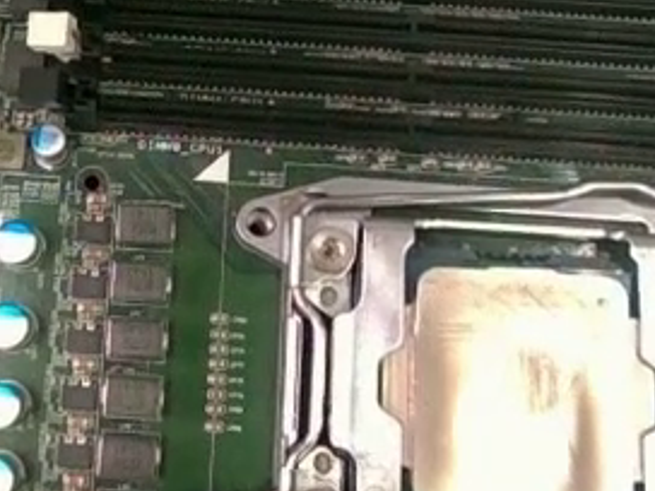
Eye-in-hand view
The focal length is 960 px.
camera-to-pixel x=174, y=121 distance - 18 cm
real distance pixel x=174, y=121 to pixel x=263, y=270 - 3 cm
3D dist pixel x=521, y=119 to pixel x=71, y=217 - 9 cm
